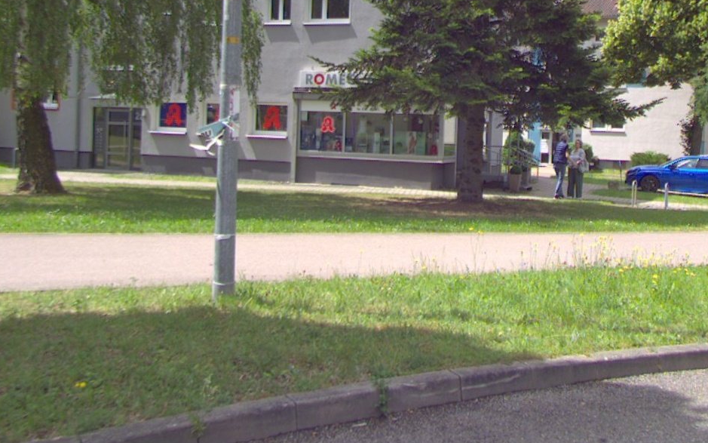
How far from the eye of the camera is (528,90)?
15438mm

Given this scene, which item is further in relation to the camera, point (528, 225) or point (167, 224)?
point (528, 225)

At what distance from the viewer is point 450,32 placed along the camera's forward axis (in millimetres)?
14481

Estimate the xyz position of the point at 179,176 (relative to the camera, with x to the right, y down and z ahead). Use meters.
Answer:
(-5.29, -1.35, 23.28)

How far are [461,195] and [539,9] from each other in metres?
4.58

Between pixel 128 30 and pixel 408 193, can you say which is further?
pixel 408 193

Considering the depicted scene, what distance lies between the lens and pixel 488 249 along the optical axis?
9491 millimetres

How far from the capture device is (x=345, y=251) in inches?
350

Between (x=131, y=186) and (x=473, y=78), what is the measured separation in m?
8.86

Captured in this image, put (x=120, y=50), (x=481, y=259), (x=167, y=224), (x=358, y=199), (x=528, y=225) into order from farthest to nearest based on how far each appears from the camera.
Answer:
1. (x=120, y=50)
2. (x=358, y=199)
3. (x=528, y=225)
4. (x=167, y=224)
5. (x=481, y=259)

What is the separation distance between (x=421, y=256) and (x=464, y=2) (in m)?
7.66

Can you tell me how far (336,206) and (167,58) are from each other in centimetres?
686

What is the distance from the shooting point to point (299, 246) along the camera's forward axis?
9.05 meters

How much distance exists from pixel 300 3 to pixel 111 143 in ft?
30.3

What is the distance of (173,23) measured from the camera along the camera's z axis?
14904mm

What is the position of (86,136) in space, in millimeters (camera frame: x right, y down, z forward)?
(-9186, -2841, 26464)

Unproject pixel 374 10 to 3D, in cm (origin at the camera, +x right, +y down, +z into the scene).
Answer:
(63, -611, 2217)

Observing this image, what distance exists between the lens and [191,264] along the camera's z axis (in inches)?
301

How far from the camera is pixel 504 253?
921 centimetres

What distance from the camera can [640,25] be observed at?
3658cm

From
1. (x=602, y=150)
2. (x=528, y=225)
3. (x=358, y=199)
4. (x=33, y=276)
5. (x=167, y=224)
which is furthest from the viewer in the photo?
(x=602, y=150)

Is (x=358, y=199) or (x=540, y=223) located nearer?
(x=540, y=223)

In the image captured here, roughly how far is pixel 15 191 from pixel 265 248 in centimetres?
922
